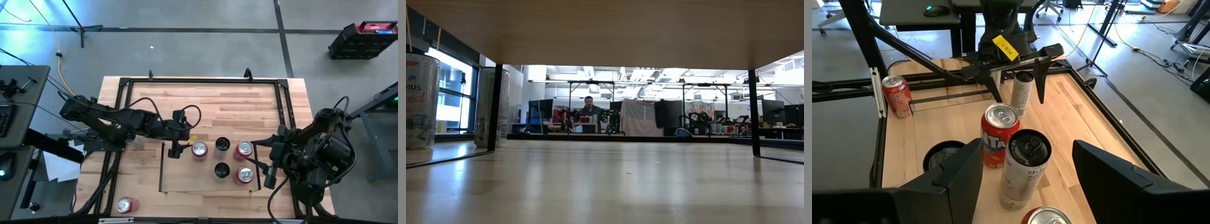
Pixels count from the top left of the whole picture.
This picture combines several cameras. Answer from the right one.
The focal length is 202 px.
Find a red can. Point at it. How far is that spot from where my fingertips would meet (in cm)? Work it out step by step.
Where the fingertips would meet: pixel (1034, 146), depth: about 10.9 cm
Red can: pixel (896, 97), depth: about 56.1 cm
Ahead = object depth - fingertip depth = 56.1 - 10.9 = 45.2 cm
Right of the fingertips: about -34.2 cm
Down from the fingertips: about -5.9 cm
Total distance = sqrt(ahead^2 + right^2 + down^2) = sqrt(45.2^2 + (-34.2)^2 + (-5.9)^2) = 57.0 cm
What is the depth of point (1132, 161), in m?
0.626
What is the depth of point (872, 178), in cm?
48.9
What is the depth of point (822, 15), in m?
2.550
